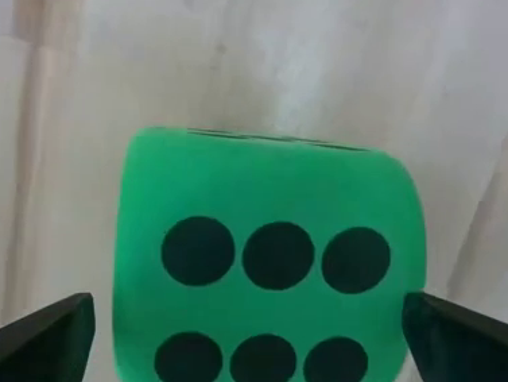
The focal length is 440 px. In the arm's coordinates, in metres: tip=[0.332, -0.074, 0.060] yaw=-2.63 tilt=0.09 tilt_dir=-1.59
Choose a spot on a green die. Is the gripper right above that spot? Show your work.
Green die: pixel (270, 239)
Going straight down, the gripper lands at: (253, 307)
Gap right in the image ≈ 0.003 m
Gap up in the image ≈ 0.019 m
Image right, in the arm's axes = (cos(yaw), sin(yaw)) = (cos(-2.63), sin(-2.63)) = (-0.872, -0.490)
Image up, in the arm's axes = (-sin(yaw), cos(yaw)) = (0.490, -0.872)
Move = gap right × image right + gap up × image up = 0.003 × (-0.872, -0.490) + 0.019 × (0.490, -0.872) = (0.007, -0.018) m
New position = tip + move = (0.332, -0.074) + (0.007, -0.018) = (0.339, -0.092) m
Distance to move = √(0.007² + (-0.018)²) = 0.019 m
Lined up (within 0.02 m)? 0.019 < 0.02, so yes
